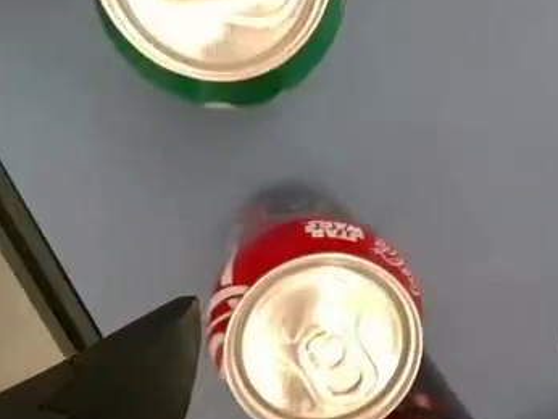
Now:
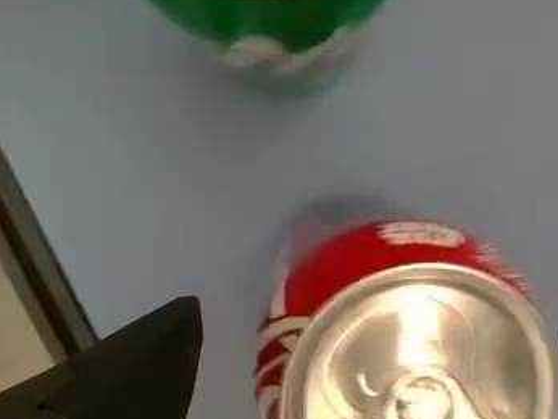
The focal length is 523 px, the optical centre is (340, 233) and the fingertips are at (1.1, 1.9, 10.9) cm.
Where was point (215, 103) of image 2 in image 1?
[181, 112]
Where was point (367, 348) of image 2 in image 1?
[288, 310]
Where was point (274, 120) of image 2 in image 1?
[231, 127]
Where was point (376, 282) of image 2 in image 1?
[297, 264]
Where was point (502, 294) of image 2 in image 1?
[386, 278]
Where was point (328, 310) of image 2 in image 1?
[262, 282]
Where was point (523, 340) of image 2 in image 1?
[394, 307]
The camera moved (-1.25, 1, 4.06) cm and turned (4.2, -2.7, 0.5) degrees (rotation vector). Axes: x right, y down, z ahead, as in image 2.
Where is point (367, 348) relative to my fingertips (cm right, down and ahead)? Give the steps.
Same point in image 1: (288, 310)
Lens distortion: small
With the camera's turn undone = (288, 310) rotated by (-4.2, 2.7, -0.5) degrees = (313, 350)
Shift in x = 313 − 367 = -54 px
Pixels from centre = 313 − 340 = -27 px
Depth = (focal length × move right − pixels from centre × move ahead) ÷ shift = (523 × (-1.25) − (-27) × 4.06) ÷ (-54) = (-653.75 − (-109.62)) ÷ (-54) = -544.13 ÷ (-54) = 10.1 cm
Right of the camera = (x − centre x) × depth ÷ focal length = (367 − 340) × 10.1 ÷ 523 = 0.5 cm
Down from the camera = (y − centre y) × depth ÷ focal length = (348 − 233) × 10.1 ÷ 523 = 2.2 cm
From the fingertips = (right, down, depth) − fingertips = (0.5, 2.2, 10.1) − (1.1, 1.9, 10.9) = (-0.6, 0.3, -0.8) cm
Is that point where the fingertips would close? yes
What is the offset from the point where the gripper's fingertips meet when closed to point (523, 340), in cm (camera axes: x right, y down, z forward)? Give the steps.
Same point in image 1: (394, 307)
Lens distortion: small
With the camera's turn undone = (394, 307) rotated by (-4.2, 2.7, -0.5) degrees = (421, 347)
Shift in x = 421 − 523 = -102 px
Pixels from centre = 421 − 340 = 81 px
Depth = (focal length × move right − pixels from centre × move ahead) ÷ shift = (523 × (-1.25) − 81 × 4.06) ÷ (-102) = (-653.75 − 328.86) ÷ (-102) = -982.61 ÷ (-102) = 9.6 cm
Right of the camera = (x − centre x) × depth ÷ focal length = (523 − 340) × 9.6 ÷ 523 = 3.4 cm
Down from the camera = (y − centre y) × depth ÷ focal length = (340 − 233) × 9.6 ÷ 523 = 2.0 cm
From the fingertips = (right, down, depth) − fingertips = (3.4, 2.0, 9.6) − (1.1, 1.9, 10.9) = (2.3, 0.1, -1.3) cm
Is that point where the fingertips would close? maybe
